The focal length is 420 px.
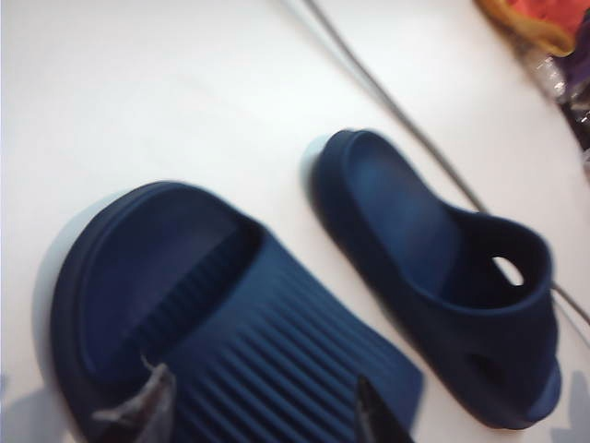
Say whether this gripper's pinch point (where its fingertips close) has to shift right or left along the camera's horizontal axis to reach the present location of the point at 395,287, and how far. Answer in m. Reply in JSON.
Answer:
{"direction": "right", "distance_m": 0.070}

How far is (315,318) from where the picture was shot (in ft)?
0.596

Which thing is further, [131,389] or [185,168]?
[185,168]

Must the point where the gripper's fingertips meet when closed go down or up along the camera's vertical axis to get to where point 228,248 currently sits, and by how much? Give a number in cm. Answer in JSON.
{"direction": "up", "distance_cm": 2.5}

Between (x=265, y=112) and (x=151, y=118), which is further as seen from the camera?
(x=265, y=112)

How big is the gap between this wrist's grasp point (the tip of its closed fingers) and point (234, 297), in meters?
0.075

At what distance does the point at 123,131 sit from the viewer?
0.717ft

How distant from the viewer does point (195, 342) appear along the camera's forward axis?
0.150m

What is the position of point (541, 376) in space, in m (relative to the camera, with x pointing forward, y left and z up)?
(0.304, -0.172, -0.111)

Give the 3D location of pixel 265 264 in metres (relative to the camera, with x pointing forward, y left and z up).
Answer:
(0.184, 0.017, -0.018)

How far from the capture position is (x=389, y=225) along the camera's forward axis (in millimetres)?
290

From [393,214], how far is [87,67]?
0.678ft

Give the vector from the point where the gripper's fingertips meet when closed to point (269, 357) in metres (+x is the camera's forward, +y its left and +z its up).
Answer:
(0.067, 0.004, -0.014)

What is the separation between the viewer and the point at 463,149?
0.448 meters

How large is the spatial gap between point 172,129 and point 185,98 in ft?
0.083

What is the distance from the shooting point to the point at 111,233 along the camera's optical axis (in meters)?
0.169

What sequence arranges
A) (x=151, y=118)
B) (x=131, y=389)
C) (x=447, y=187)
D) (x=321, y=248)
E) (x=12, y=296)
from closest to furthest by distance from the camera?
(x=131, y=389) < (x=12, y=296) < (x=151, y=118) < (x=321, y=248) < (x=447, y=187)

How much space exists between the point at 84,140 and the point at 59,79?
34 millimetres

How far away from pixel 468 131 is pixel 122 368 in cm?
43.4

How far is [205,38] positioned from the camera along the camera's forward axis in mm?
276

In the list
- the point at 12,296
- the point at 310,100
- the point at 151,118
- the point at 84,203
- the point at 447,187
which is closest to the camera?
the point at 12,296

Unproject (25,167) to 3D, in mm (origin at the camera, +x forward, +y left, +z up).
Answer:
(185, 122, 24)

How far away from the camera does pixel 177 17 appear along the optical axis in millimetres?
268

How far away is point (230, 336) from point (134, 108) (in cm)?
14.1

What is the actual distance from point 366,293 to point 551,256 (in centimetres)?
12.8

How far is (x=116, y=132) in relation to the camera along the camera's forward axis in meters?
0.216

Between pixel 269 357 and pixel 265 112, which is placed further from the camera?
pixel 265 112
